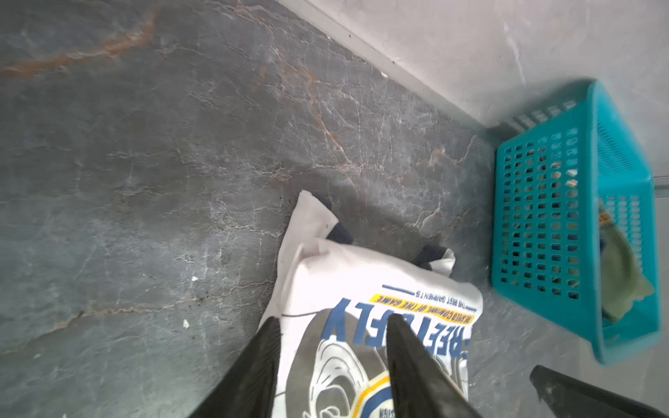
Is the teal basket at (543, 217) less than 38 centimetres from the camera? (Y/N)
Y.

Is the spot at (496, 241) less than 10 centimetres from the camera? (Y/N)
N.

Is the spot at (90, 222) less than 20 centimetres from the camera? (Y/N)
Y.

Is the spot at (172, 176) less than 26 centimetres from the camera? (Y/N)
Y.

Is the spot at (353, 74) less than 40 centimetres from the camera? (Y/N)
Y.

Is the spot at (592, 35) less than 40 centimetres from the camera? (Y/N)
Y.

